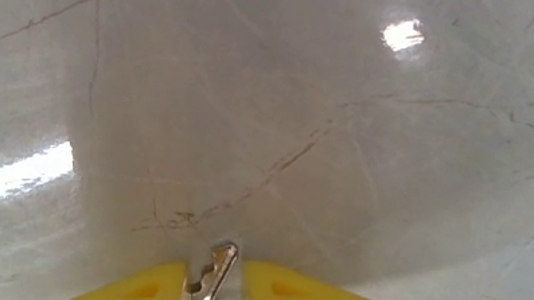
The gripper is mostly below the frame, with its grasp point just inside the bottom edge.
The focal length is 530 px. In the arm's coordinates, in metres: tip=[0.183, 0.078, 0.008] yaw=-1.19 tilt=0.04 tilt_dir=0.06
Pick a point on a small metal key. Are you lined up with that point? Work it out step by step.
Small metal key: at (214, 277)
Spot straight below the gripper: (214, 284)
Offset right in the picture ≈ 0.000 m
Offset up in the picture ≈ 0.002 m
Picture right, in the arm's axes = (cos(yaw), sin(yaw)) = (cos(-1.19), sin(-1.19)) = (0.372, -0.928)
Picture up, in the arm's axes = (-sin(yaw), cos(yaw)) = (0.928, 0.372)
Move = offset right × picture right + offset up × picture up = 0.000 × (0.372, -0.928) + 0.002 × (0.928, 0.372) = (0.002, 0.001) m
New position = tip + move = (0.183, 0.078) + (0.002, 0.001) = (0.185, 0.079) m
Distance to move = √(0.002² + 0.001²) = 0.002 m
Lined up (within 0.02 m)? 0.002 < 0.02, so yes
